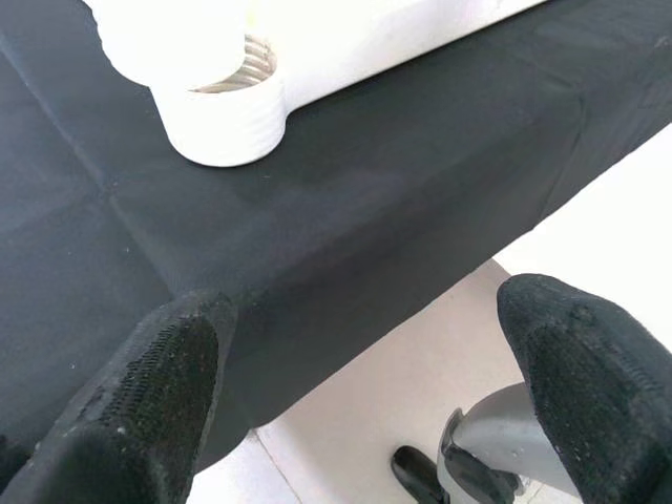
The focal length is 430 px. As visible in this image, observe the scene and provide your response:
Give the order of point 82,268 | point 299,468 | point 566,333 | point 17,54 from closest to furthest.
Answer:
point 566,333 → point 82,268 → point 17,54 → point 299,468

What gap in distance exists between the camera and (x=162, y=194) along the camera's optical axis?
21.4 cm

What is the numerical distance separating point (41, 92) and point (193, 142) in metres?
0.116

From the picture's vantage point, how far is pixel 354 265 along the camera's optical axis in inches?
8.97

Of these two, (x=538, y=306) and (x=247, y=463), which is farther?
(x=247, y=463)

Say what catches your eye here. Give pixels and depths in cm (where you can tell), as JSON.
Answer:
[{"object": "leg", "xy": [169, 36]}, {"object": "socket", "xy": [222, 126], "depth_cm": 20.7}]

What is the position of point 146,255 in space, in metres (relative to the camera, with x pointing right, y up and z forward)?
(-0.087, -0.002, 0.194)

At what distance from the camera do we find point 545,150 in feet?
1.029

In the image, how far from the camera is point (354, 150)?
0.251 metres

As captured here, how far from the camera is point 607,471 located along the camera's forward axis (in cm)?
6.5

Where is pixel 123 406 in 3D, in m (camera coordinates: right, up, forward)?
(-0.031, -0.022, 0.061)

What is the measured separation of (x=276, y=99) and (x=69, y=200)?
113 millimetres

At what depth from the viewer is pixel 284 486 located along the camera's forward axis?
33.09 inches

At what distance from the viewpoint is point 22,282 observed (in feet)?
0.598

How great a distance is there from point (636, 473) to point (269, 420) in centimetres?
21.3

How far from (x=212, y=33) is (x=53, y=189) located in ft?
0.369

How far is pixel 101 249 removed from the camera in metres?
0.193

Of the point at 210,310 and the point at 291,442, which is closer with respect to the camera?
the point at 210,310
